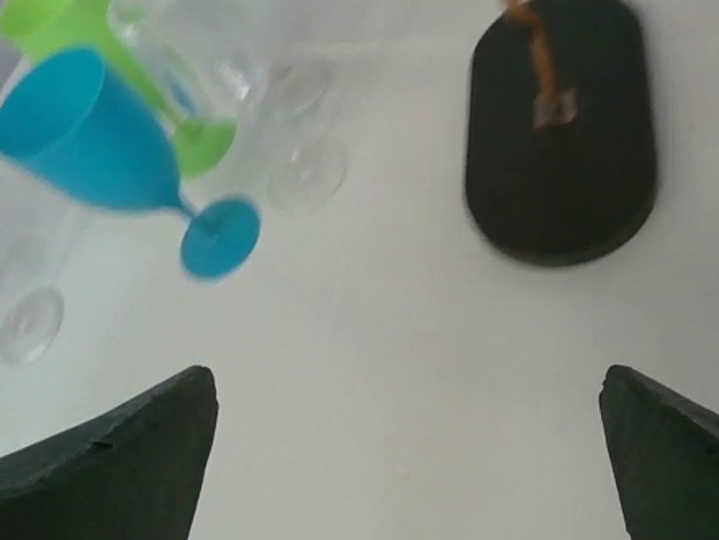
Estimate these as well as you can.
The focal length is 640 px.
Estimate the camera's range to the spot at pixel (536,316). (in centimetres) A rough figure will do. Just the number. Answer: 37
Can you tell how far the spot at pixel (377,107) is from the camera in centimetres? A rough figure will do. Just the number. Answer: 51
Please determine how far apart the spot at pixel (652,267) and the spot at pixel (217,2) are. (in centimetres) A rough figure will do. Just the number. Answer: 29
